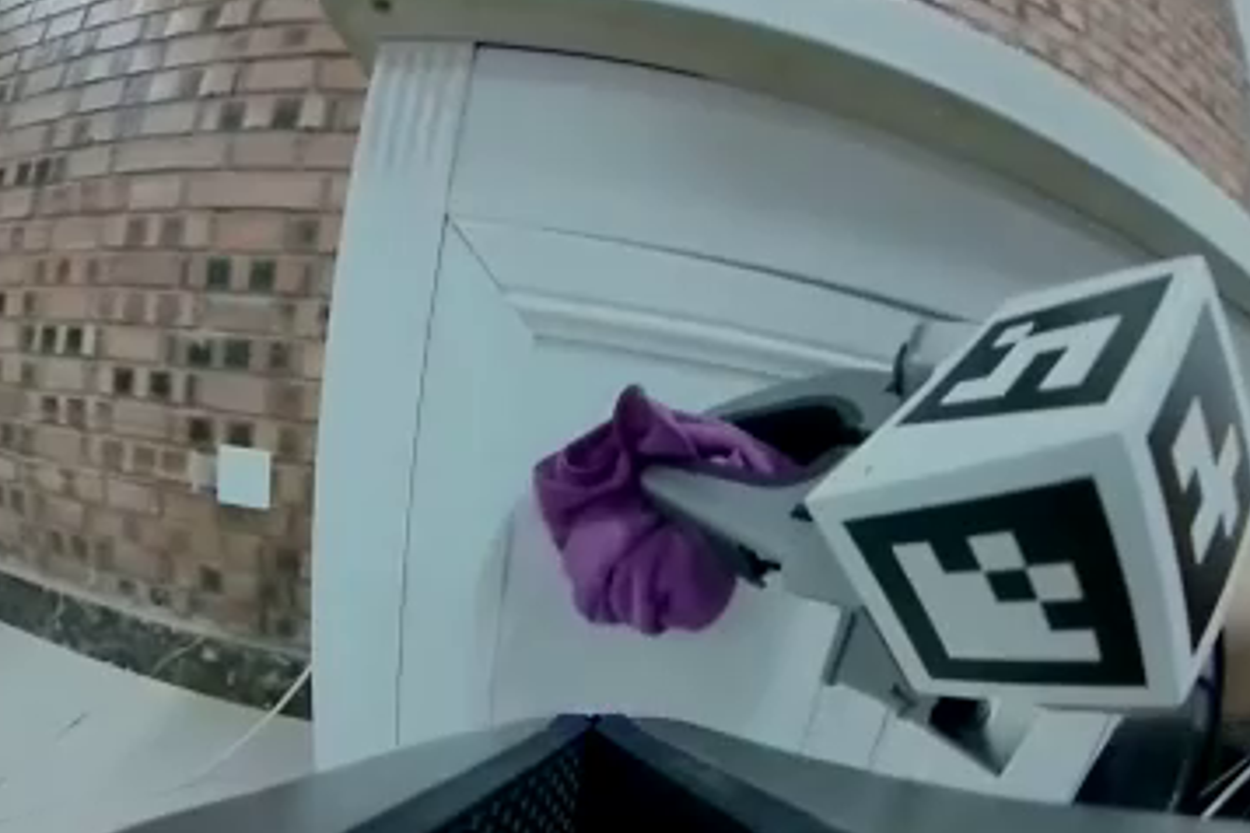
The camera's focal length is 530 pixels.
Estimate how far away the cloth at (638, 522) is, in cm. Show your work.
Physical size ~ 10.3 cm
Edges: (585, 618), (700, 414)
Size in pixels = sqrt((700 - 585)**2 + (618 - 414)**2) = 234 px
Depth = focal length * physical size / size in pixels = 530 * 10.3 / 234 = 23.3 cm
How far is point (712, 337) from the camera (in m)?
0.245
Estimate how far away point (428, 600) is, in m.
0.260
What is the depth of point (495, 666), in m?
0.270
